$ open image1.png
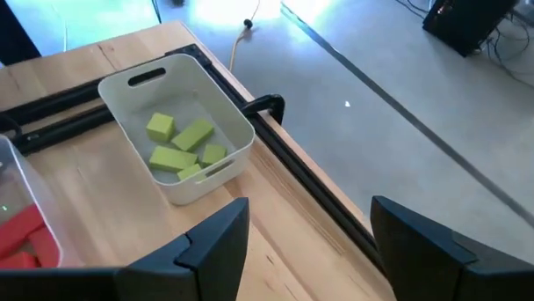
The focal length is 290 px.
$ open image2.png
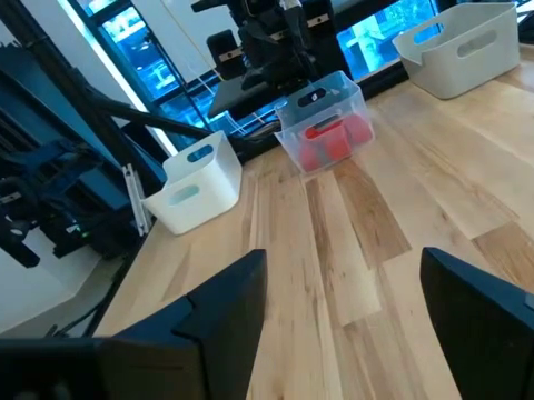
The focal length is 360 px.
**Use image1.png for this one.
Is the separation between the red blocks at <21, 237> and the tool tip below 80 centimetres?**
Yes.

